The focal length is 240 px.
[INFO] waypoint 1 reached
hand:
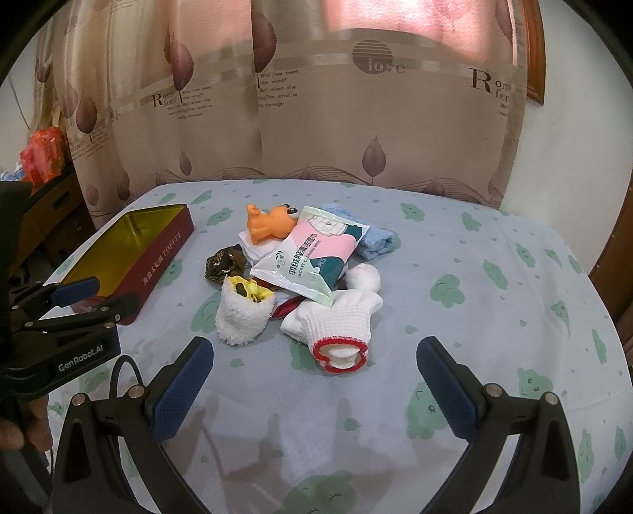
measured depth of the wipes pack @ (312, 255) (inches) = 9.8
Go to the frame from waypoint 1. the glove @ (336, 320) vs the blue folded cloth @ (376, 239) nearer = glove
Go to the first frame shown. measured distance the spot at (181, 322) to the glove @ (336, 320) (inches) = 7.1
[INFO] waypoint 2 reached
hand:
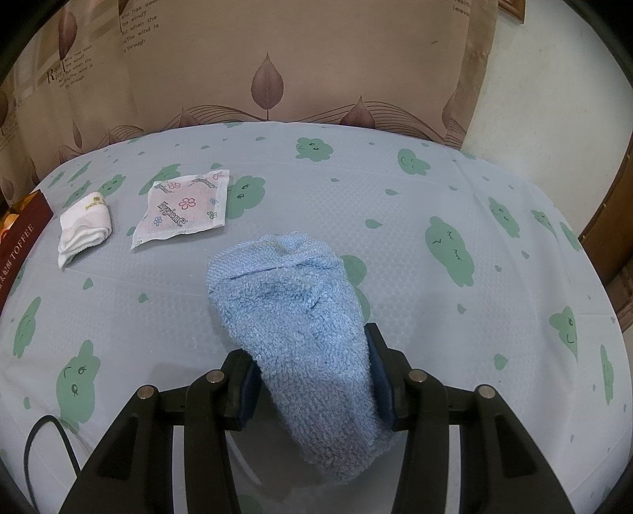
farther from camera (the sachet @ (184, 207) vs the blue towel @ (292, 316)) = sachet
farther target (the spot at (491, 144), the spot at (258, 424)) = spot at (491, 144)
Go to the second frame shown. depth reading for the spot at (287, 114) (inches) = 12.8
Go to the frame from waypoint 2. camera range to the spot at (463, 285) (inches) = 6.0
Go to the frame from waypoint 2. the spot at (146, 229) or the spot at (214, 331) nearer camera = spot at (214, 331)
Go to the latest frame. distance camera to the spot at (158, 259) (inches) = 6.0
